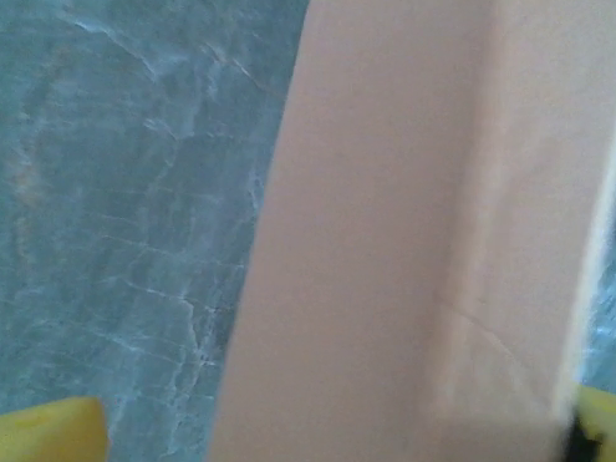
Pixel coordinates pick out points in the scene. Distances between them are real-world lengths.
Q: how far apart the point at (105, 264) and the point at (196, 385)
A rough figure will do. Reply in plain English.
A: Straight line: 5 cm.
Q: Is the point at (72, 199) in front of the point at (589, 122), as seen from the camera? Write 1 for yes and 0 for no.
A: 0
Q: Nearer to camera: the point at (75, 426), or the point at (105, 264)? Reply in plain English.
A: The point at (75, 426) is in front.
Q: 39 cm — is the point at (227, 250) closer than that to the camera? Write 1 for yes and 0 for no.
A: 1
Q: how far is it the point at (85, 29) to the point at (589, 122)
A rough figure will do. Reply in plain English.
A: 17 cm
